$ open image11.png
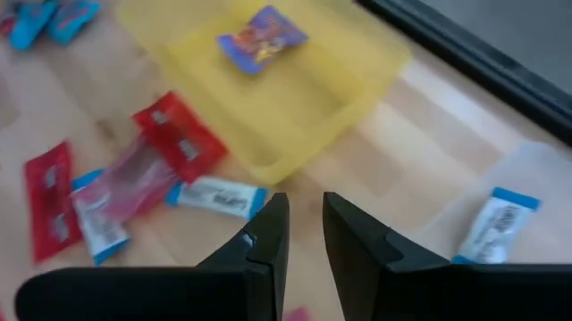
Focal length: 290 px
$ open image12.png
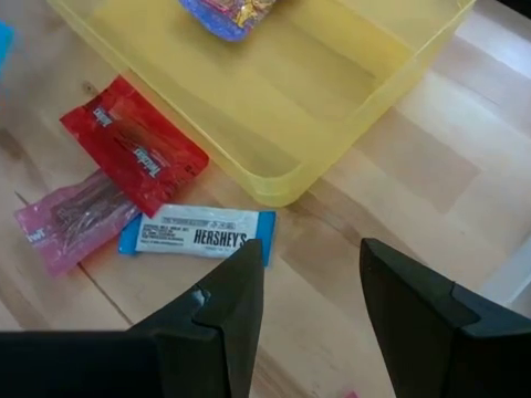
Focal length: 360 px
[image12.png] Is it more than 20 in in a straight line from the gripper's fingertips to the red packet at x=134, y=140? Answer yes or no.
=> No.
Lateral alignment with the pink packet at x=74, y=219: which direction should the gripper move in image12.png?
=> Left.
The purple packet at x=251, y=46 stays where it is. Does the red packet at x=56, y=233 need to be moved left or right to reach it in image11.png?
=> Right.
